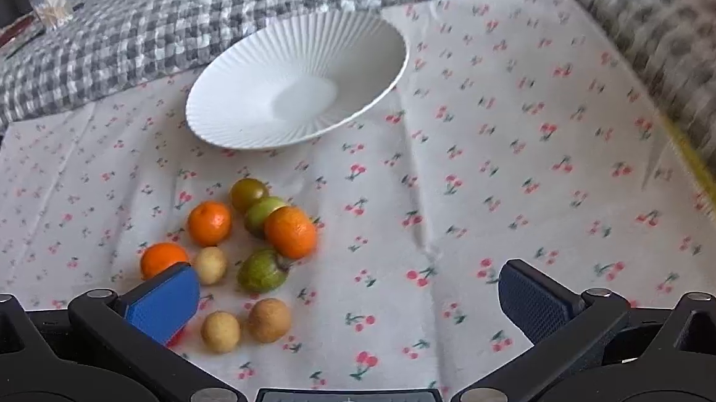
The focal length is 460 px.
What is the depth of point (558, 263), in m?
0.256
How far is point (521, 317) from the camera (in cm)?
11.0
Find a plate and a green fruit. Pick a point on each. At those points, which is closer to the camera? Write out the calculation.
Plate: pixel (226, 111), depth ≈ 42.9 cm
Green fruit: pixel (262, 269), depth ≈ 28.9 cm
Comparison: 28.9 < 42.9
Answer: green fruit
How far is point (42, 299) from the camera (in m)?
0.337
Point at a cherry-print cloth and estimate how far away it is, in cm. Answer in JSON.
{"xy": [504, 160], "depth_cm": 33.1}
